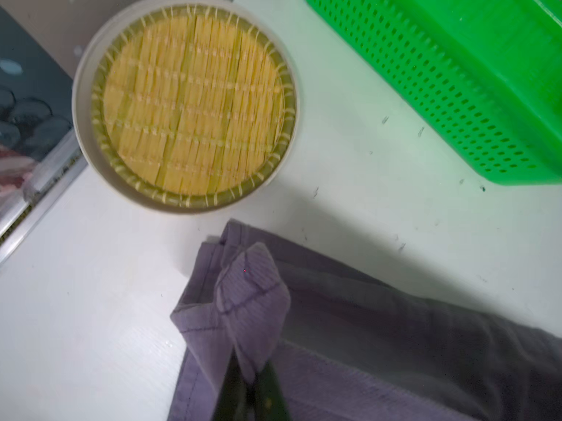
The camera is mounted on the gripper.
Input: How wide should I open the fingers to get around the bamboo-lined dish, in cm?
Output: Around 18.1cm
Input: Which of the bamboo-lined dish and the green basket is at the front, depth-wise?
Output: The green basket
